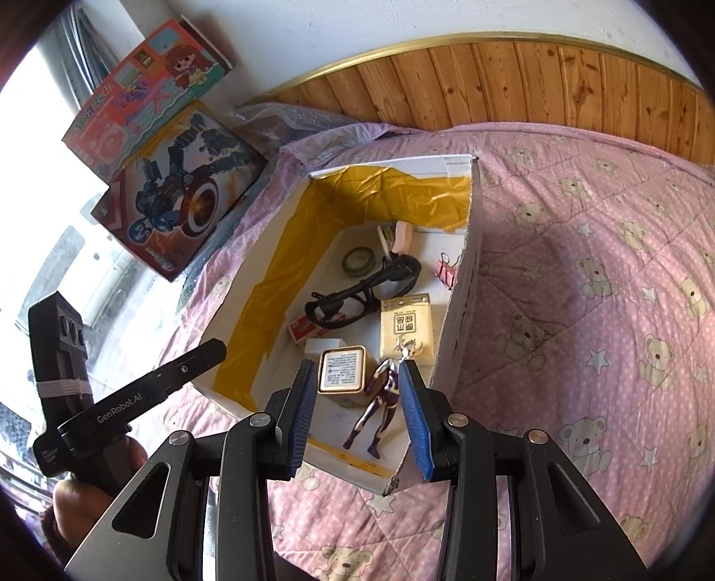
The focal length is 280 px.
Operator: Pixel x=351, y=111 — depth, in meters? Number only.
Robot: 0.607
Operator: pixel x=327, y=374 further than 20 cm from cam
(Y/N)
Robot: Y
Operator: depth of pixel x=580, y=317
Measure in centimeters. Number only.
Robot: 21.7
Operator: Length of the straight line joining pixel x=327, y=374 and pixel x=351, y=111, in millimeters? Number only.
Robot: 662
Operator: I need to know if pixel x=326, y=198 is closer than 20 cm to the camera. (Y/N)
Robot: N
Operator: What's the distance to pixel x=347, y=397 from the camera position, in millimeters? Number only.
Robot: 242
